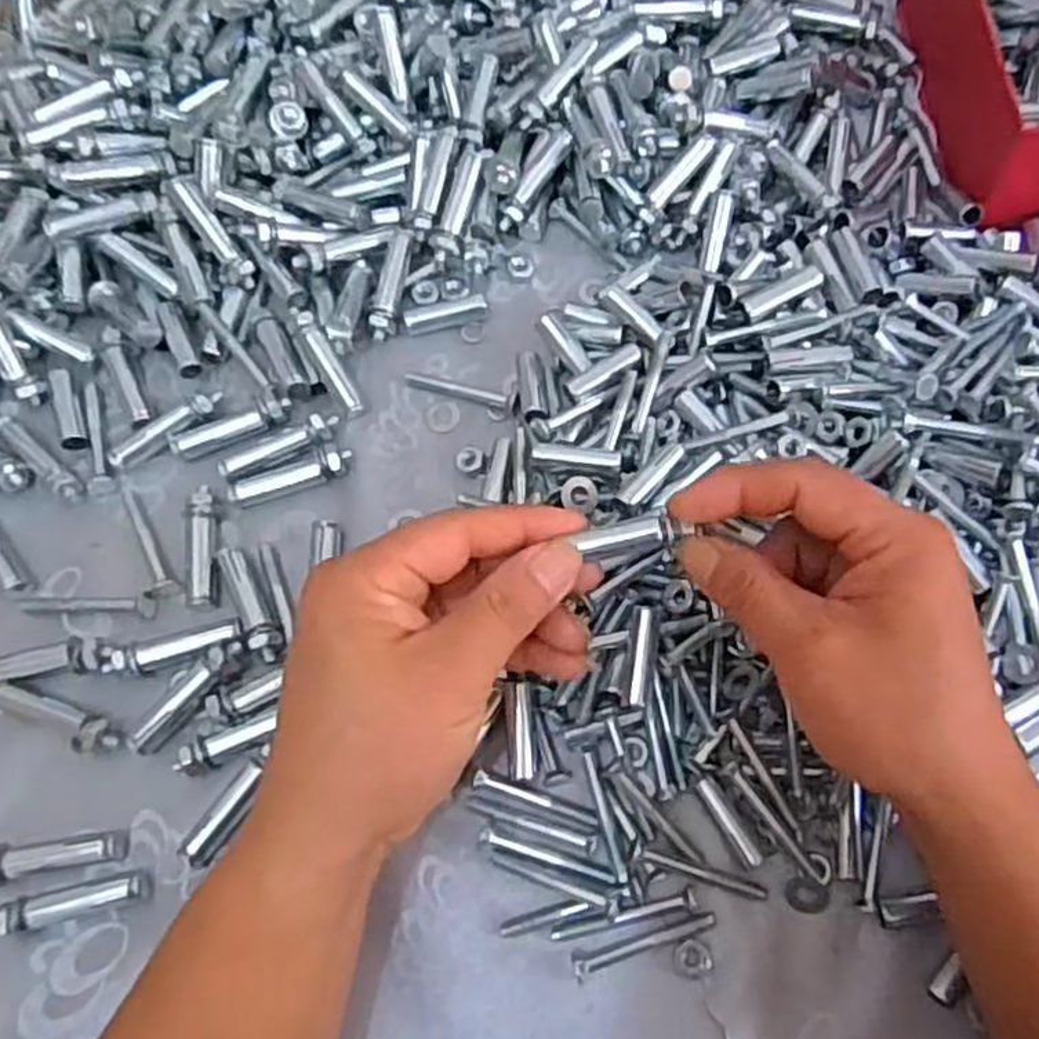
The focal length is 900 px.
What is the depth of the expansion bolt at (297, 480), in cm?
40.5
